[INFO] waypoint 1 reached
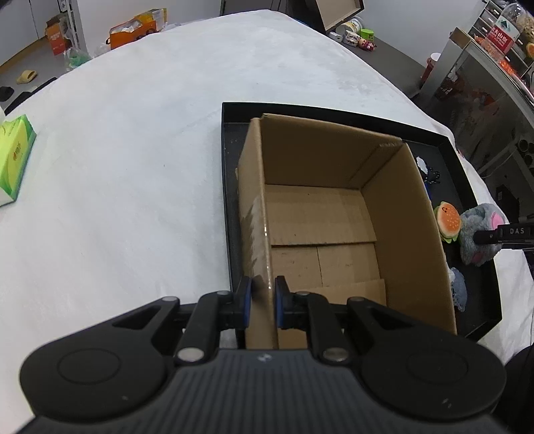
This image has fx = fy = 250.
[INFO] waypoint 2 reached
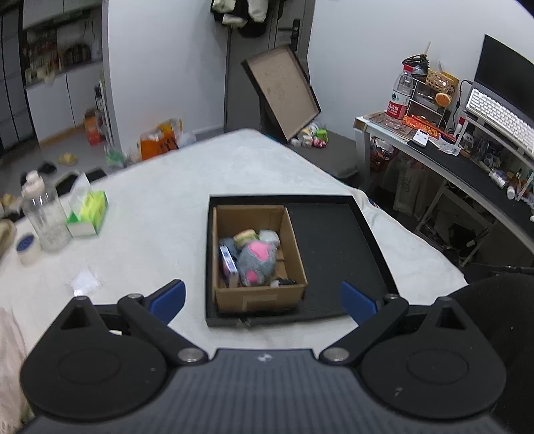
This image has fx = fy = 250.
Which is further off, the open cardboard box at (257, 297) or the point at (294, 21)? point at (294, 21)
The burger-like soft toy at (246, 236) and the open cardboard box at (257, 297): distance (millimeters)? 137
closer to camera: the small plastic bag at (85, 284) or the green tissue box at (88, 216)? small plastic bag
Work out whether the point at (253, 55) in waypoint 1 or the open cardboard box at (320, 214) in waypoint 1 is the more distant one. point at (253, 55) in waypoint 1
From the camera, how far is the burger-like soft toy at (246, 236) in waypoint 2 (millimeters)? 498
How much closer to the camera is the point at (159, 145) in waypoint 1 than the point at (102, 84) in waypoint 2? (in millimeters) 1056
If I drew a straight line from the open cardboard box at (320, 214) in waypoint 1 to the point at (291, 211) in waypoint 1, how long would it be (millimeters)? 32
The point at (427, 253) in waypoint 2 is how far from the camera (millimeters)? 604
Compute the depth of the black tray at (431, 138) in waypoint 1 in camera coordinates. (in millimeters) 367
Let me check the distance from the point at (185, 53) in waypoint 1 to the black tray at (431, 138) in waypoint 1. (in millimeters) 496
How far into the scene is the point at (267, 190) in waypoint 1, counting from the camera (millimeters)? 253
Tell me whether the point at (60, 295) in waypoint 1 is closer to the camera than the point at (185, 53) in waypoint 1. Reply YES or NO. YES.
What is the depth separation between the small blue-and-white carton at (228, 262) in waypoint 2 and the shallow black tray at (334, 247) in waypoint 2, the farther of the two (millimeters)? 141
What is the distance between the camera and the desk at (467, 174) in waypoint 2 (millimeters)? 558
